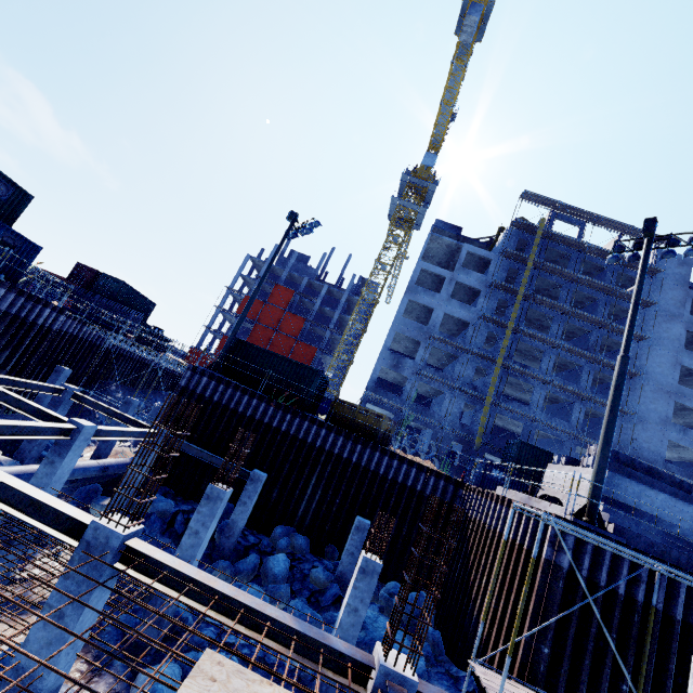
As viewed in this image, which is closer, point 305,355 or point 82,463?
point 82,463

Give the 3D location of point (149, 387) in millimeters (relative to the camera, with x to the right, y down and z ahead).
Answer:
(-20986, 4336, 37000)

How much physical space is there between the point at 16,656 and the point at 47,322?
18.9 meters

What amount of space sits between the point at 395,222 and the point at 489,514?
158 ft

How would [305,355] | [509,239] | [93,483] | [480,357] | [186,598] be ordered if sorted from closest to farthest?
1. [186,598]
2. [93,483]
3. [480,357]
4. [509,239]
5. [305,355]

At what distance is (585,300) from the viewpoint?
3925 cm

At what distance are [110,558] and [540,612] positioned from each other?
10.4 m

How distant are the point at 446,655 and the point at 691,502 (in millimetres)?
11189

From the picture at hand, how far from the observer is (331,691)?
29.8 feet

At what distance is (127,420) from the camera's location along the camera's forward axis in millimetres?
16062

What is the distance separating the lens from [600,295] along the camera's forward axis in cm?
3728

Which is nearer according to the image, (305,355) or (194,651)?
(194,651)

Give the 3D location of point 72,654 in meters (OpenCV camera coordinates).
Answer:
(-4.30, 4.83, 5.43)

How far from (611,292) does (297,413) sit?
36.7 metres

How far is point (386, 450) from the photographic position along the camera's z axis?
58.7 feet

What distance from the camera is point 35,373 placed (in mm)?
23859

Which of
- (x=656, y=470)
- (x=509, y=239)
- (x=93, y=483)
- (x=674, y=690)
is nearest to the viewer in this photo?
(x=674, y=690)

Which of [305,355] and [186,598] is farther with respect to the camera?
[305,355]

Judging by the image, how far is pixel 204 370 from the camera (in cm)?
1900

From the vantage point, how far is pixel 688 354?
117 feet

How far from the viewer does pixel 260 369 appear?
20.5m

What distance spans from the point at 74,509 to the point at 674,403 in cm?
4671

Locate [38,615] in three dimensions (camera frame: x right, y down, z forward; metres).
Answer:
(-3.34, 2.92, 3.76)
